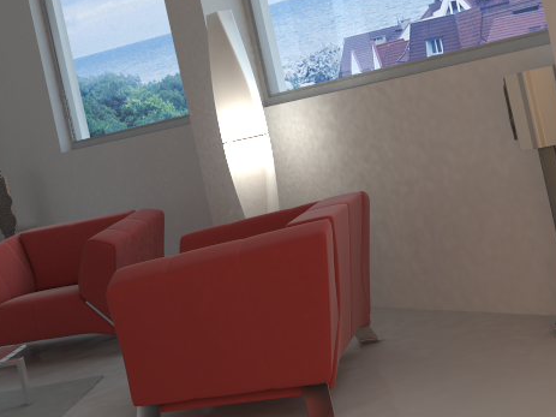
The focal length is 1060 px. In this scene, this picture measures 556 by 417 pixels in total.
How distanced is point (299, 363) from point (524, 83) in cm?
151

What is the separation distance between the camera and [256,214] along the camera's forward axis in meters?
6.00

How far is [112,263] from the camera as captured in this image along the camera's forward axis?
236 inches

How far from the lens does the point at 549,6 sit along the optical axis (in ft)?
14.5

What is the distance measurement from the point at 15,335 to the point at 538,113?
10.7 ft

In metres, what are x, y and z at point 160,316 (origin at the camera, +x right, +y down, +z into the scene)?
(-0.46, 0.42, 4.19)

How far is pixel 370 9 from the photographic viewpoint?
18.7ft

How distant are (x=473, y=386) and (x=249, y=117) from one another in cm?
225

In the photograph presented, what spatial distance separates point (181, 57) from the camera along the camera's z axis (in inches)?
261

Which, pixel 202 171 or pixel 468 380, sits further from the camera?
pixel 202 171

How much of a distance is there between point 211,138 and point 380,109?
1.33 metres

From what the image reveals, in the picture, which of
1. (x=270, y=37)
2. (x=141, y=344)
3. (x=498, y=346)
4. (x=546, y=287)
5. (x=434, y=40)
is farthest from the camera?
(x=270, y=37)

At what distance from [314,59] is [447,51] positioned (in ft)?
3.34

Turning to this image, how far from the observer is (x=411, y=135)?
18.0ft

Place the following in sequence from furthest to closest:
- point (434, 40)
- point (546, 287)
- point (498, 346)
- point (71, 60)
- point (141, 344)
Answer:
point (71, 60)
point (434, 40)
point (546, 287)
point (498, 346)
point (141, 344)

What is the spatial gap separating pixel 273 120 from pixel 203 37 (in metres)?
0.66

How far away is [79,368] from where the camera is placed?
592 cm

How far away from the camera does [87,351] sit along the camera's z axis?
6365 mm

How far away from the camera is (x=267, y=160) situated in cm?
595

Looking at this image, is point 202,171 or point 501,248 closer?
point 501,248

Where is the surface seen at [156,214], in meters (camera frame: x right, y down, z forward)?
(-0.77, 0.04, 6.73)

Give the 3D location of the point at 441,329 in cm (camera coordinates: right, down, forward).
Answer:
(76, 56, 519)

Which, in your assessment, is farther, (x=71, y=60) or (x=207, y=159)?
(x=71, y=60)
